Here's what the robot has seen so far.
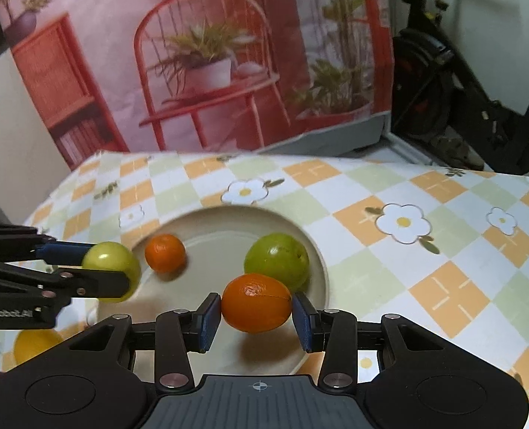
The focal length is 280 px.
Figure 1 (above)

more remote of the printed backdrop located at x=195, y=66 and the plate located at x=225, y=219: the printed backdrop
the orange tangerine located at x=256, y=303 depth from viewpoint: 0.133 metres
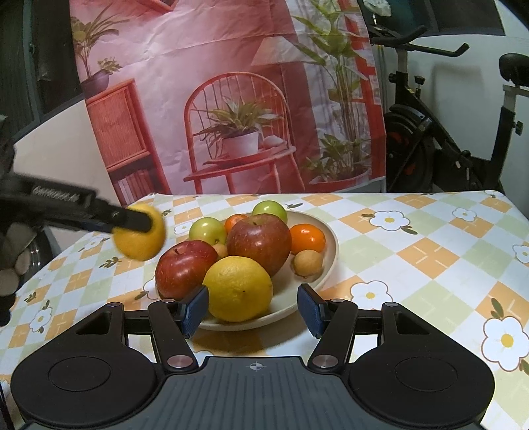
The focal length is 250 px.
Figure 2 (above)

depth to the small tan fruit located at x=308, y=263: 0.226 metres
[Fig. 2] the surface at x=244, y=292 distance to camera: 0.170 metres
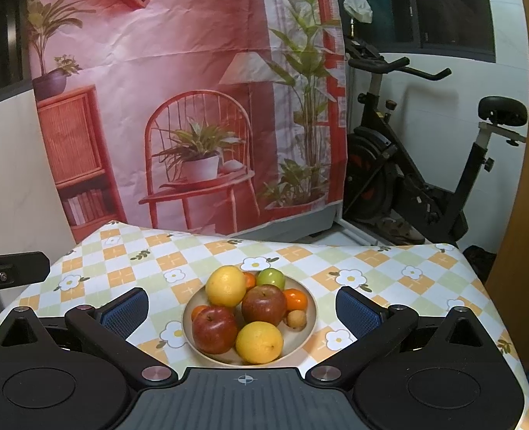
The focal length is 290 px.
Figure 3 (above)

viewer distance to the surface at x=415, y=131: 1.329 metres
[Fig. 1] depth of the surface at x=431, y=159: 1.004 metres
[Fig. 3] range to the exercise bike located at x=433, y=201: 1.016 metres
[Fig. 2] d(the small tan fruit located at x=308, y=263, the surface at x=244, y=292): 0.082 metres
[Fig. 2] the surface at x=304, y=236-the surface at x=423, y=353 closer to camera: the surface at x=423, y=353
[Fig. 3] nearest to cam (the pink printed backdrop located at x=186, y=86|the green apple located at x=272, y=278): the green apple
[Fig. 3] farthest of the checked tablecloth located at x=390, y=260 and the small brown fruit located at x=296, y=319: the checked tablecloth
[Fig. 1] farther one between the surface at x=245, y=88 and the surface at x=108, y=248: the surface at x=245, y=88
